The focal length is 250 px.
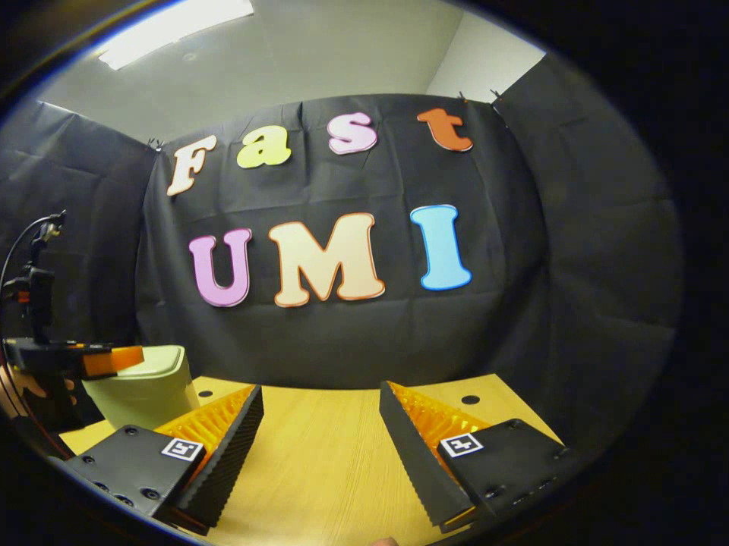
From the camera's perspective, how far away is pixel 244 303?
0.764 m

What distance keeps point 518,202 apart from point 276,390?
1.138m

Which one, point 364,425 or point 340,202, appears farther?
point 340,202

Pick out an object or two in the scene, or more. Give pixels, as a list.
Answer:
- bin (144, 388)
- black cloth wall (594, 319)

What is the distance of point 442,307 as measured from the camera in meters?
0.739

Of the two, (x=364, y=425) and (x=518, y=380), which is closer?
(x=364, y=425)

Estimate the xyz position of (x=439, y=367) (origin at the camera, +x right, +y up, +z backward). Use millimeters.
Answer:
(253, -329, -727)

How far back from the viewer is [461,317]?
28.83 inches

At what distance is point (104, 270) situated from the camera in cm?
57.0

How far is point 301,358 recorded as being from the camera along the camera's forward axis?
0.742 metres

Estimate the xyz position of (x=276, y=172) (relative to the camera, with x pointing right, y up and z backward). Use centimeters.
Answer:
(-31.0, 44.0, -83.5)

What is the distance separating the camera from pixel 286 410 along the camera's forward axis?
565 millimetres

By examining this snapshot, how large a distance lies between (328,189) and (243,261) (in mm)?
402

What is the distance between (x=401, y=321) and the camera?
29.06 inches

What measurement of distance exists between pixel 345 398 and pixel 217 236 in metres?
0.773

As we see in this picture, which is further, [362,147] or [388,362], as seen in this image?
[362,147]

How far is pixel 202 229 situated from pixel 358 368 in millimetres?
811

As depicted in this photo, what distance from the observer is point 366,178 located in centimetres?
81.6
